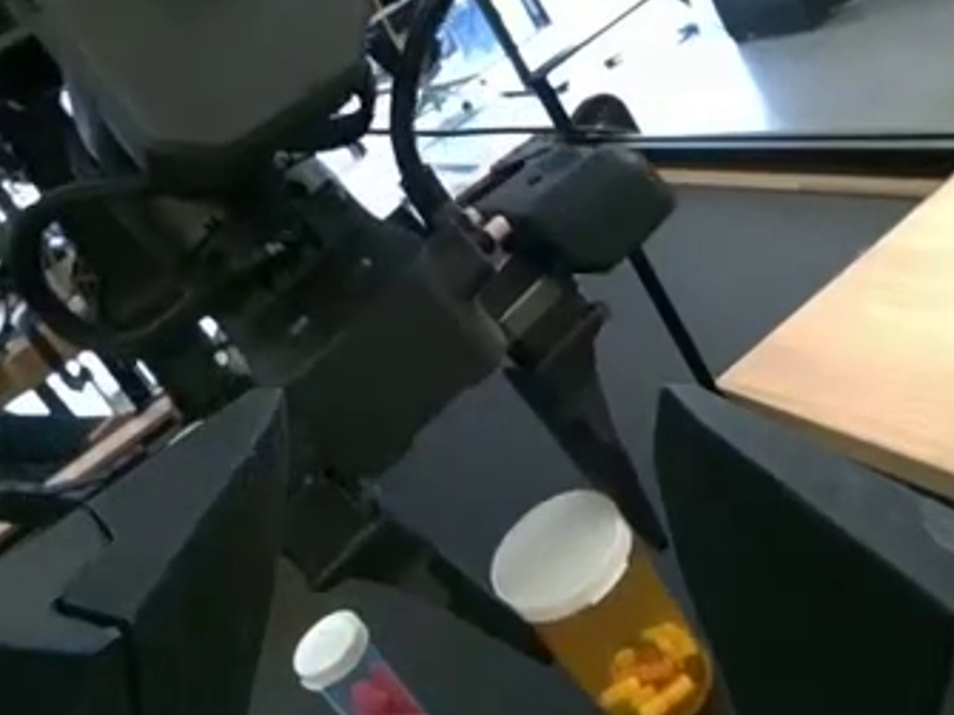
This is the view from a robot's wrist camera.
For the fingers to line up with the white cap at pixel <565, 551>, the hand should shift 3.6 cm right.
In the wrist camera image, pointing straight at the white cap at pixel <565, 551> requires the gripper to move down.
By my estimate, the white cap at pixel <565, 551> is 27.1 cm from the camera.
